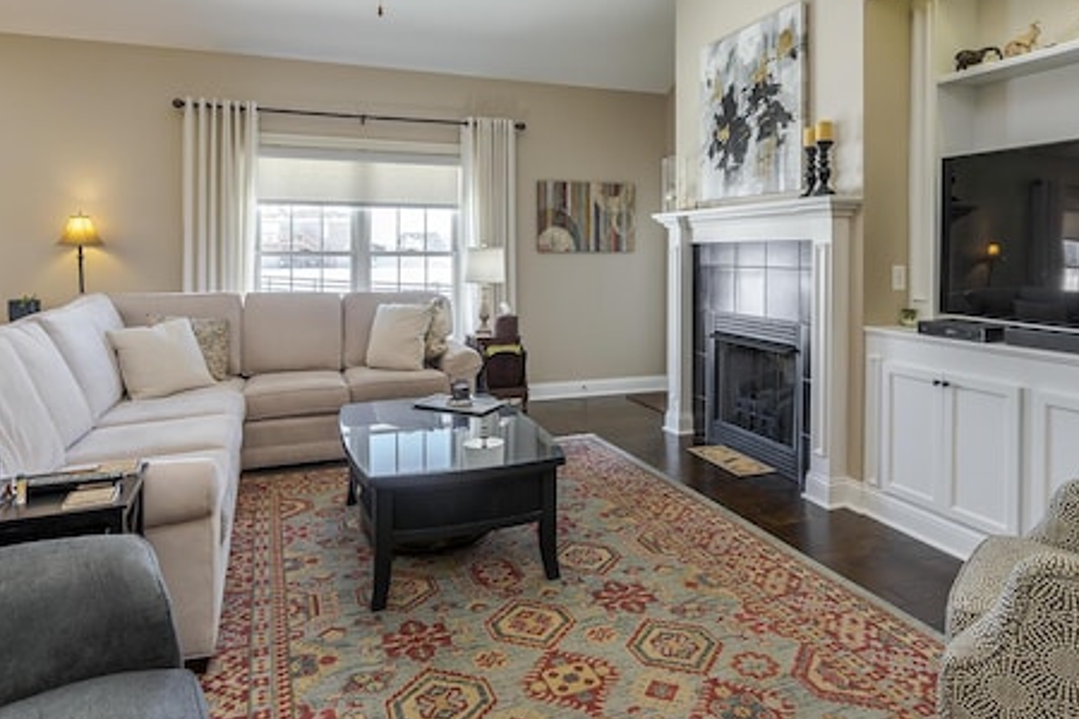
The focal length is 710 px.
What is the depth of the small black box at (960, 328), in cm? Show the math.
Edge pixels: (917, 325), (1004, 334)
Real span ≈ 36.4 cm
Span in the image = √((1004 - 917)² + (334 - 325)²) = 87 px
Distance = focal length × real span / span in the image = 710 × 36.4 / 87 = 297.1 cm
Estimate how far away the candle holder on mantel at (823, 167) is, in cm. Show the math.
Edge pixels: (822, 139), (824, 195)
Real span ≈ 28.2 cm
Span in the image = √((824 - 822)² + (195 - 139)²) = 56 px
Distance = focal length × real span / span in the image = 710 × 28.2 / 56 = 357.5 cm
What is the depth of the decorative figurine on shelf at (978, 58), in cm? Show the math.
Edge pixels: (954, 64), (1000, 49)
Real span ≈ 22.6 cm
Span in the image = √((1000 - 954)² + (64 - 49)²) = 48 px
Distance = focal length × real span / span in the image = 710 × 22.6 / 48 = 334.3 cm
